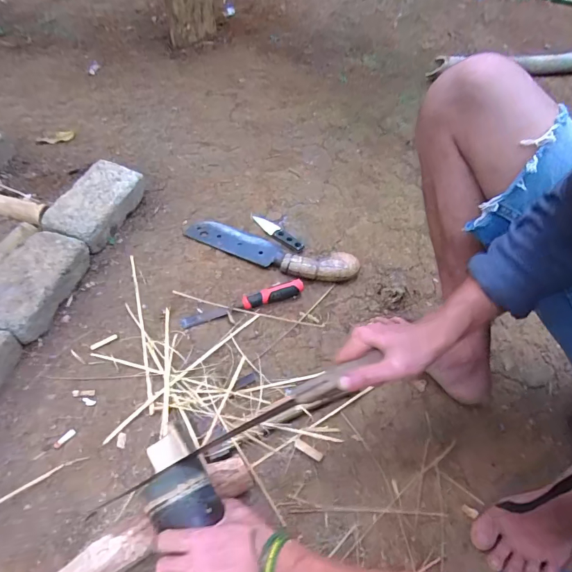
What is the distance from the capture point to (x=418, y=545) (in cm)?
54.3

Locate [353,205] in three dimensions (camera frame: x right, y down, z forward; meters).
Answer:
(0.167, -0.200, 0.964)

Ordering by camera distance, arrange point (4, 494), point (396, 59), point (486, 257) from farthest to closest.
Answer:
point (396, 59) > point (4, 494) > point (486, 257)

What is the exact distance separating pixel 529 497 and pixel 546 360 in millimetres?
277

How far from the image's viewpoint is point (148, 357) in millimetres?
679

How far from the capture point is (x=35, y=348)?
2.183 ft

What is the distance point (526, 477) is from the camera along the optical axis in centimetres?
59.1

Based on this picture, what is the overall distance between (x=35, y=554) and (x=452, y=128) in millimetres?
757

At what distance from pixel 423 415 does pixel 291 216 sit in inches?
19.92

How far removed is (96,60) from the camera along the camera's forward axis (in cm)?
131.1

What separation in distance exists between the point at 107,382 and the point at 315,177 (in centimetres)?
68.3

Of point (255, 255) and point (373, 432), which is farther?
point (255, 255)

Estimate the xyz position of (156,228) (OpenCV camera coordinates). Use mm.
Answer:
(-288, -129, 867)

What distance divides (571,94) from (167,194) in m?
1.552

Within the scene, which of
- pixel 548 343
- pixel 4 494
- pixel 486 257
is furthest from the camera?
pixel 548 343

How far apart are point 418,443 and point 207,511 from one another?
350mm

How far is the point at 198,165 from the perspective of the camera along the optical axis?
1005mm

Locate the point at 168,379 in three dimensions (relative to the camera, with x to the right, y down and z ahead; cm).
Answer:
(-19.6, 15.5, 65.0)

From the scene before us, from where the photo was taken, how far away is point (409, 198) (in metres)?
0.996

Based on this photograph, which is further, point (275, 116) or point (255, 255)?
point (275, 116)

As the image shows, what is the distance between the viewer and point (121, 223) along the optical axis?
85.5cm

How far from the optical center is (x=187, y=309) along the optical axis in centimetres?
73.8

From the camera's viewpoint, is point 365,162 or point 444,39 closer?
point 365,162
